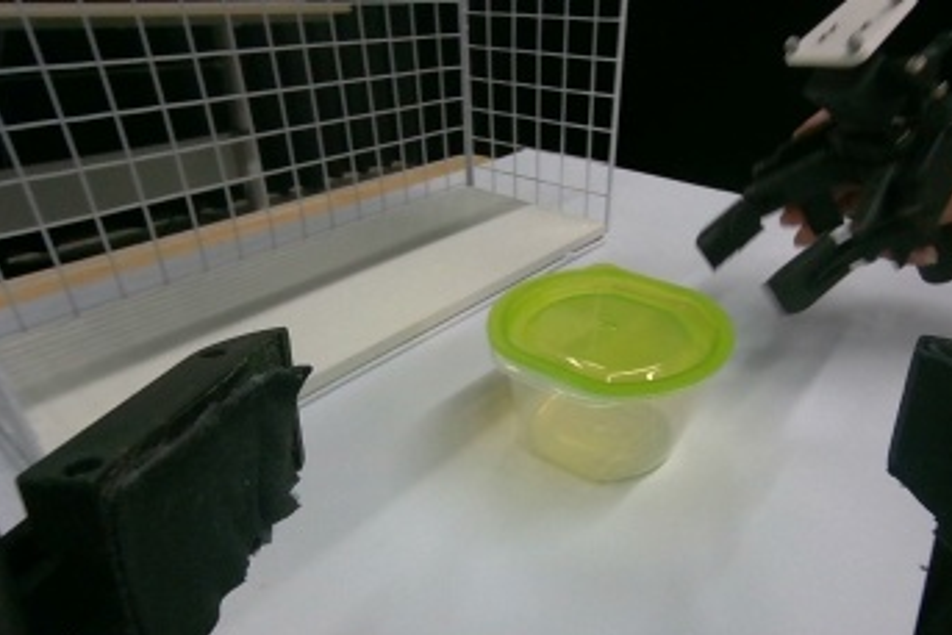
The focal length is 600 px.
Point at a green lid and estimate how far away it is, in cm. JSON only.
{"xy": [598, 325], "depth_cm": 29.3}
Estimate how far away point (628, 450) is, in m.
0.255
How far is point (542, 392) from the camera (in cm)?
24.2
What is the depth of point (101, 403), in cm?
27.8
